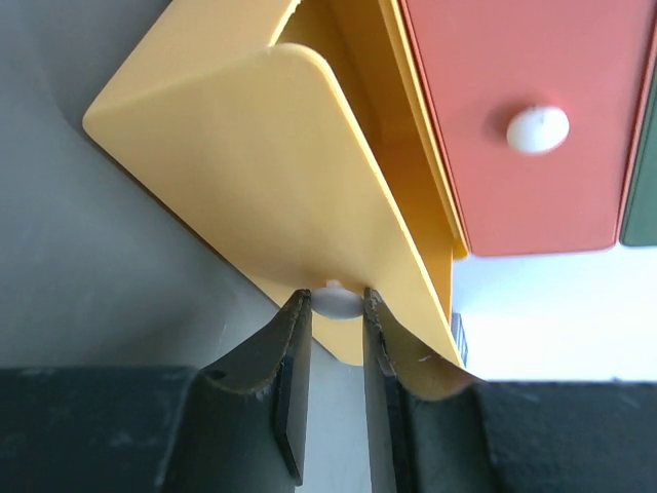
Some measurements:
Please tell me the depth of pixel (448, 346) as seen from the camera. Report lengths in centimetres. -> 18 cm.
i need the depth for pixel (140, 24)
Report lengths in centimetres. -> 12 cm.
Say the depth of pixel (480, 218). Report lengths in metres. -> 0.20 m.
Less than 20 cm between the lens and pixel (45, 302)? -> Yes.
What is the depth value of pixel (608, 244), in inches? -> 8 in.
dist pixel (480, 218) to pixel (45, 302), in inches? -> 7 in.
